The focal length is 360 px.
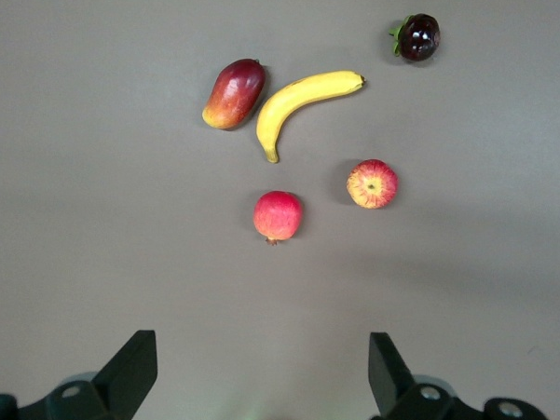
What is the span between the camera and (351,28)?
552 millimetres

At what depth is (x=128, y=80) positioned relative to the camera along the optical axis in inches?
24.32

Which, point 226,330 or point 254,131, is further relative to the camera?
point 226,330

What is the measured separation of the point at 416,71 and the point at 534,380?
55.3cm

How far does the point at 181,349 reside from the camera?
69.7 centimetres

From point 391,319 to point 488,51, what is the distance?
1.478 feet

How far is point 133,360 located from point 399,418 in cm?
9.1

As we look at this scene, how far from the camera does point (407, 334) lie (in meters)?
0.620

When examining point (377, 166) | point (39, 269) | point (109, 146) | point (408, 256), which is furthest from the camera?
point (39, 269)

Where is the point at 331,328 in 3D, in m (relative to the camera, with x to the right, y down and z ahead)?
(0.092, 0.212, 0.642)

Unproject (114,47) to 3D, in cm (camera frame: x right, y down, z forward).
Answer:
(-27.9, -27.3, 61.1)

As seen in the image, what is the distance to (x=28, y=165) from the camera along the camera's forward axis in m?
0.672

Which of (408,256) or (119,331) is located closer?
(408,256)

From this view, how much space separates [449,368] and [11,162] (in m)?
0.879

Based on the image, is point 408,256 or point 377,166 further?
point 408,256

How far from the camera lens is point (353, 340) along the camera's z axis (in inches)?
25.14

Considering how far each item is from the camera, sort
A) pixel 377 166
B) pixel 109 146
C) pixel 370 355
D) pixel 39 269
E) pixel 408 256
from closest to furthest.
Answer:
pixel 370 355 < pixel 377 166 < pixel 408 256 < pixel 109 146 < pixel 39 269

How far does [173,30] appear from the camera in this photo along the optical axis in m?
0.592

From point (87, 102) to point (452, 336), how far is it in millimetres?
752

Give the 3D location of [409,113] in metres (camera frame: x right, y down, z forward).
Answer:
(0.202, -0.151, 0.560)

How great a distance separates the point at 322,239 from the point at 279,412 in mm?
356

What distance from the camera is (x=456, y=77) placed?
1.775 ft

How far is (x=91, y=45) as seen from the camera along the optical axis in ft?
2.020
